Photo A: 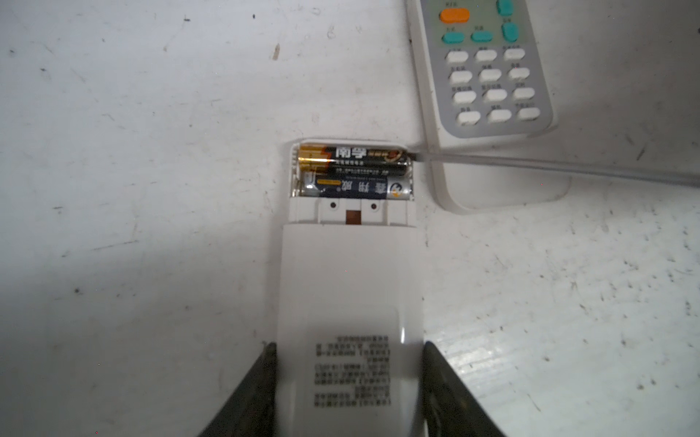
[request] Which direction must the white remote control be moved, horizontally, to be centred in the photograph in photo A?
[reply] left
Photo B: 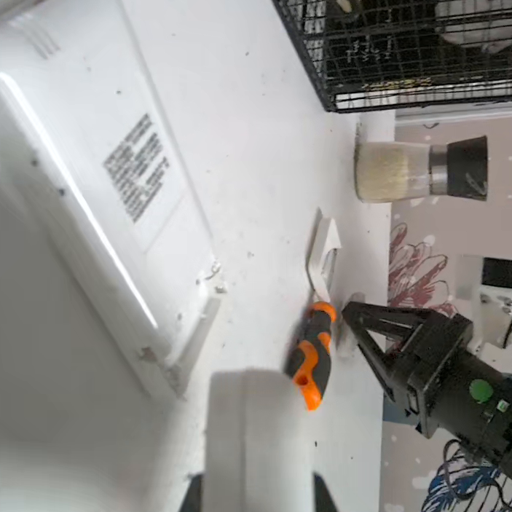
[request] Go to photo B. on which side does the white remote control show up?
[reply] left
